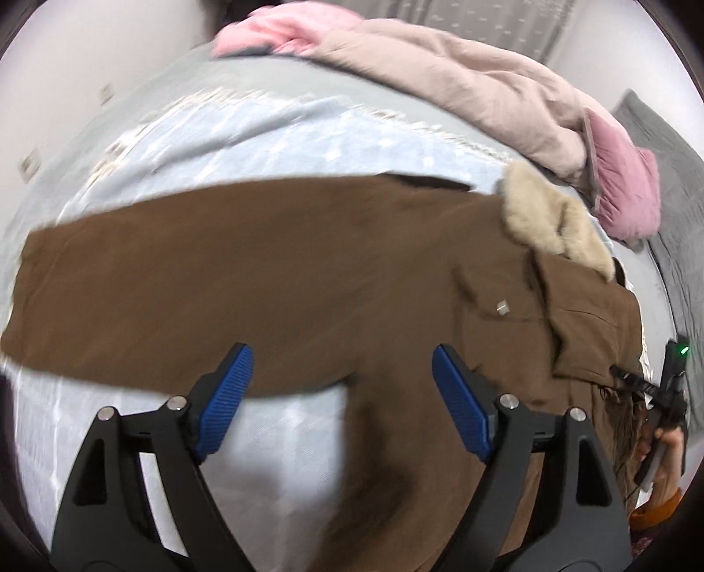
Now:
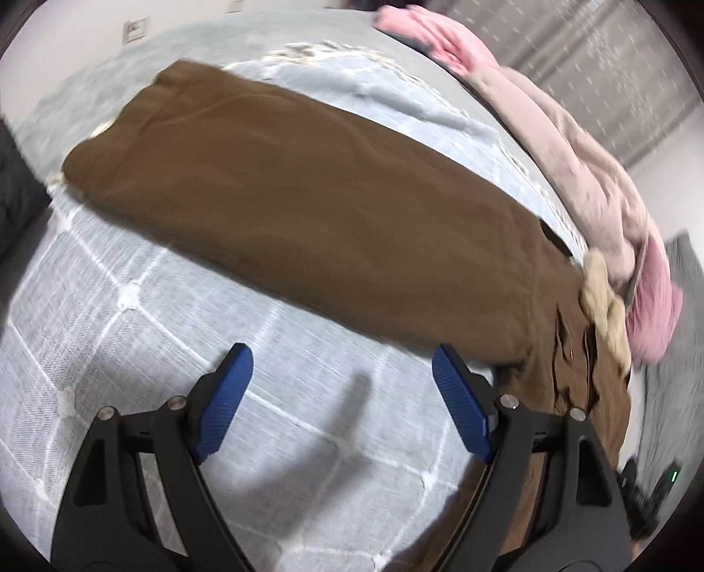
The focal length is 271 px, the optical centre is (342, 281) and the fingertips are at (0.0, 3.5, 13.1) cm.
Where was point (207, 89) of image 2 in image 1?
[48, 251]
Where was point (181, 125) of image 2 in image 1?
[42, 291]
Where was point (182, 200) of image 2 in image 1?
[55, 348]
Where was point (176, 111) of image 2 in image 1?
[36, 282]
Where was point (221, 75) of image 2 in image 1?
[52, 232]
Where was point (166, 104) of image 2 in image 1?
[29, 281]
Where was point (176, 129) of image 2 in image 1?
[38, 299]
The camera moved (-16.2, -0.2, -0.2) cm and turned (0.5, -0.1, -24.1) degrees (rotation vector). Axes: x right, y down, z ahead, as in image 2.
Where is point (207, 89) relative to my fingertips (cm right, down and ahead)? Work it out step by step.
Match in image 1: (48, 251)
Lens distortion: too large to triangulate
Depth by eye ≈ 15.7 cm
Right of the camera ≈ -10.9 cm
Down from the camera ≈ -15.4 cm
Offset = (right, down, depth) − fingertips = (-10.9, -15.4, 15.7) − (0.0, 3.5, 13.1) = (-10.9, -18.9, 2.6) cm
Between the fingers? no
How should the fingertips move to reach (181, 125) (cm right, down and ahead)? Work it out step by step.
Match in image 1: (42, 291)
Lens distortion: too large to triangulate
Depth by eye ≈ 14.2 cm
Right of the camera ≈ -11.4 cm
Down from the camera ≈ -11.0 cm
Offset = (right, down, depth) − fingertips = (-11.4, -11.0, 14.2) − (0.0, 3.5, 13.1) = (-11.4, -14.5, 1.1) cm
Between the fingers? no
